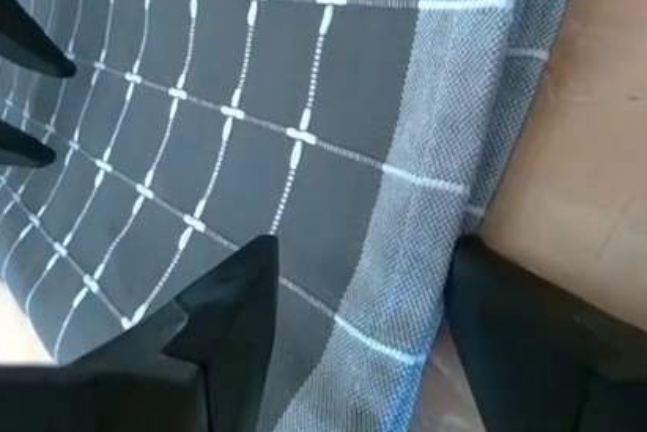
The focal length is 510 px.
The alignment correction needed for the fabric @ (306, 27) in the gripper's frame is 0.015 metres to the left and 0.044 metres up.
